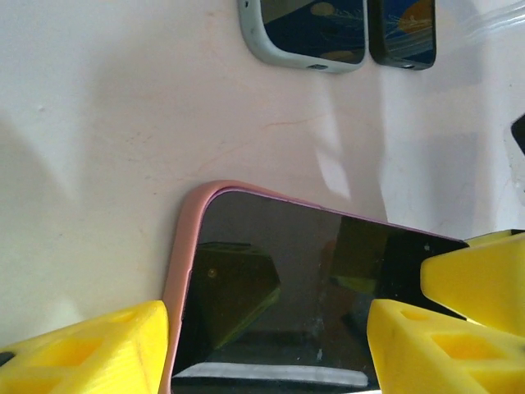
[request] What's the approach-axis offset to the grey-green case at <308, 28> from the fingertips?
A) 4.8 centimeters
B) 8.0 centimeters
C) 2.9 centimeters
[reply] B)
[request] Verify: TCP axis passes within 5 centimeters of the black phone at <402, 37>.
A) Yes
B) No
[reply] B)
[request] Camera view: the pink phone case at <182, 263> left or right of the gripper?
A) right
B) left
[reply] B)
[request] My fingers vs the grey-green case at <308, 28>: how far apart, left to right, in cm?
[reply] Right 1.6 centimeters
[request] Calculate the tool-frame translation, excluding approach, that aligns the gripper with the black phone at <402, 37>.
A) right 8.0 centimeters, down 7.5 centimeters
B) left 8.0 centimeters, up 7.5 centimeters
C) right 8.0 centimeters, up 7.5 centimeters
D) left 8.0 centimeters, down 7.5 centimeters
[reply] C)
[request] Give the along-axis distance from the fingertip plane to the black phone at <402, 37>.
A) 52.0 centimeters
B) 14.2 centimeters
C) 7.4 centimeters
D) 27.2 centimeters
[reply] B)
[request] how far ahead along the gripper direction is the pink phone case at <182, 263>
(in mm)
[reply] 8 millimeters
